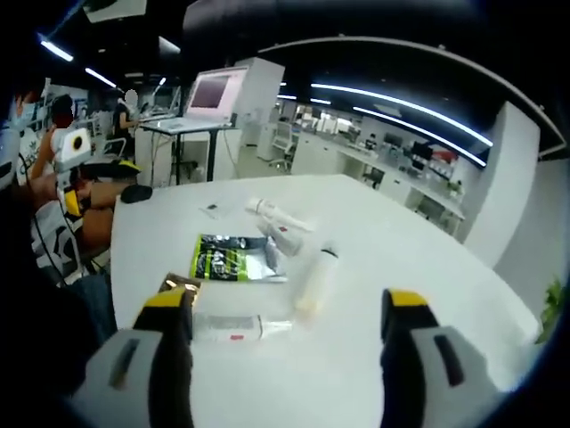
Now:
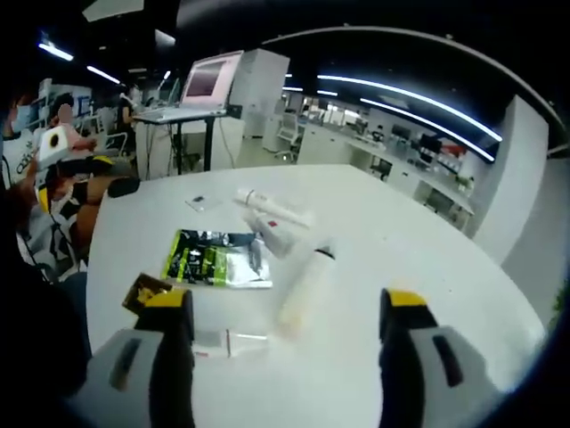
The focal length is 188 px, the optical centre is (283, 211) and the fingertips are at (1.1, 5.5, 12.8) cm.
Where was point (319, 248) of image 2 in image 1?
[324, 248]
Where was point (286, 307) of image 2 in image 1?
[301, 296]
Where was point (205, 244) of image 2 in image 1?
[225, 247]
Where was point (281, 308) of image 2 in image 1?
[298, 298]
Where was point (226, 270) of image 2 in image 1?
[247, 269]
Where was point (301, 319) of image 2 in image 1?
[314, 306]
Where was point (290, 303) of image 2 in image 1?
[305, 293]
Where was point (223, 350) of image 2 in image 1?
[255, 333]
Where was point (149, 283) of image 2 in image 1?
[178, 282]
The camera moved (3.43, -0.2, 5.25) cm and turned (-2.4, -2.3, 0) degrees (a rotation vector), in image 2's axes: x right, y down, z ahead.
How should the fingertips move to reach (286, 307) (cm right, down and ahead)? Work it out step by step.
Match in image 1: (301, 296)
Lens distortion: too large to triangulate
Depth by eye ~ 20.9 cm
Right of the camera ~ 0.3 cm
Down from the camera ~ 11.8 cm
Offset = (right, down, depth) - fingertips = (0.3, 11.8, 20.9) - (1.1, 5.5, 12.8) = (-0.8, 6.3, 8.1) cm
Between the fingers? no
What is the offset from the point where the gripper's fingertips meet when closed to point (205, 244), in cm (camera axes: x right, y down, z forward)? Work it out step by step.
Match in image 1: (225, 247)
Lens distortion: too large to triangulate
Depth by eye ~ 28.5 cm
Right of the camera ~ -12.8 cm
Down from the camera ~ 5.5 cm
Offset = (right, down, depth) - fingertips = (-12.8, 5.5, 28.5) - (1.1, 5.5, 12.8) = (-13.9, 0.0, 15.7) cm
Between the fingers? no
